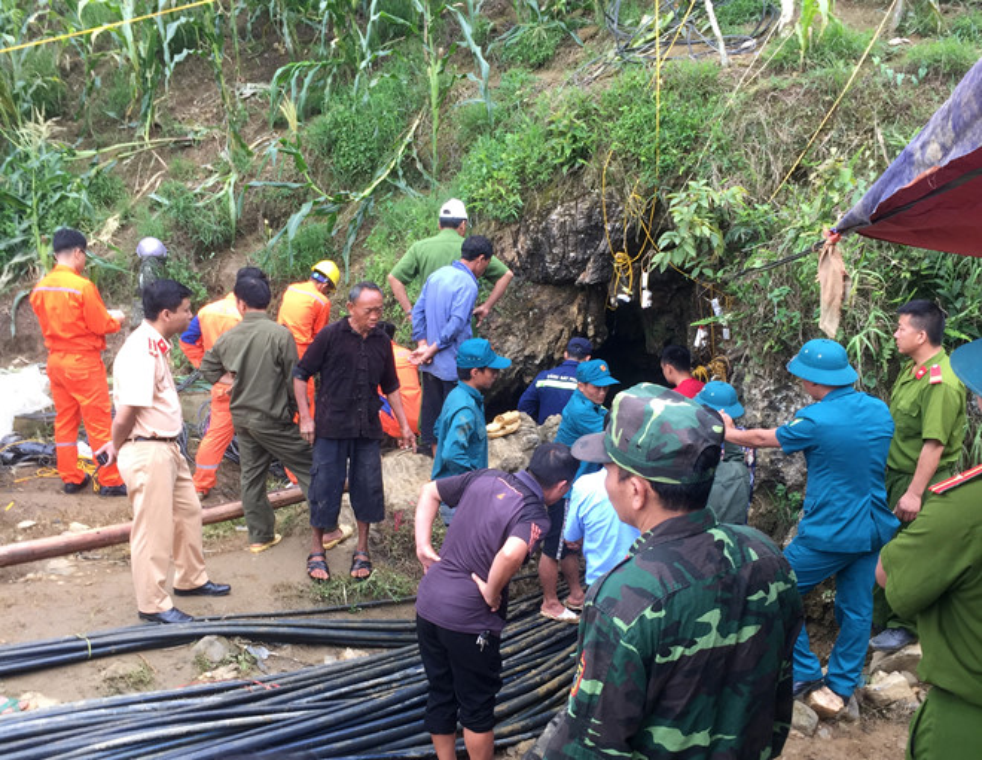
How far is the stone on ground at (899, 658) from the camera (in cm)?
479.3
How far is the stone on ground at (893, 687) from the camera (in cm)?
454.7
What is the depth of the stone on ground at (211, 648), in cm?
439.8
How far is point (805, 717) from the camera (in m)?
4.25
